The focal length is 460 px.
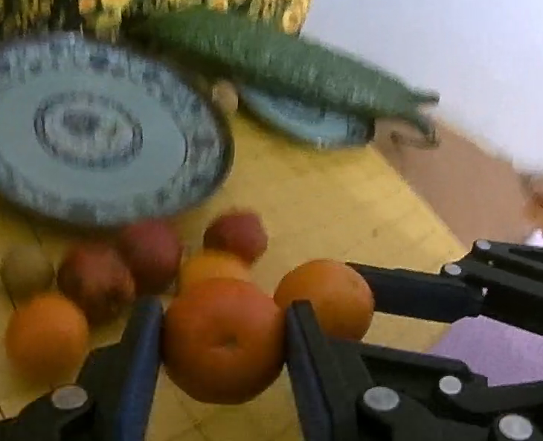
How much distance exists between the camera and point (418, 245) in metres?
0.34

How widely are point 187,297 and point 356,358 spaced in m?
0.05

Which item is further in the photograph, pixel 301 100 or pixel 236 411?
pixel 301 100

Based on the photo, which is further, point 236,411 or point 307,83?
point 307,83

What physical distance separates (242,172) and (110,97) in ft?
0.33

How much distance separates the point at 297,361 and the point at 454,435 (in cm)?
4.1

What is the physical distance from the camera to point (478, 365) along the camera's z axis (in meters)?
0.28

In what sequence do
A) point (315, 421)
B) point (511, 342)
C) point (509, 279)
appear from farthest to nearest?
point (511, 342) → point (509, 279) → point (315, 421)

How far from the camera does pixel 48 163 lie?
0.22 metres

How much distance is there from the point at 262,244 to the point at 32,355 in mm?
124

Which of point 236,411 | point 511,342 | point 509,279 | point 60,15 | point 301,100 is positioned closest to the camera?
point 509,279

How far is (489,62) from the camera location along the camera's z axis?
484 millimetres

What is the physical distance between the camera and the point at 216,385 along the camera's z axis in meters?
0.11

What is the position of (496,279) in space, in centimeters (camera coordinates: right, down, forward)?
(8.9, 2.4, 16.3)

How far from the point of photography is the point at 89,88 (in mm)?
277

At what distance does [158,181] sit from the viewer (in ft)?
0.82

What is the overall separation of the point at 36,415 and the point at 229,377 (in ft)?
0.17

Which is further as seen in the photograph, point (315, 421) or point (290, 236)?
point (290, 236)

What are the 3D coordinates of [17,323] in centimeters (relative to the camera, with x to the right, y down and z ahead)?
(-9.1, 3.9, 14.5)

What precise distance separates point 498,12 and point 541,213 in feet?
0.85

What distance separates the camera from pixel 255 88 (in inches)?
14.28

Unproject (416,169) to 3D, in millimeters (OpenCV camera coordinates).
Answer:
(141, -47, 423)

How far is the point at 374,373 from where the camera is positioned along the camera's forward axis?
5.16 inches
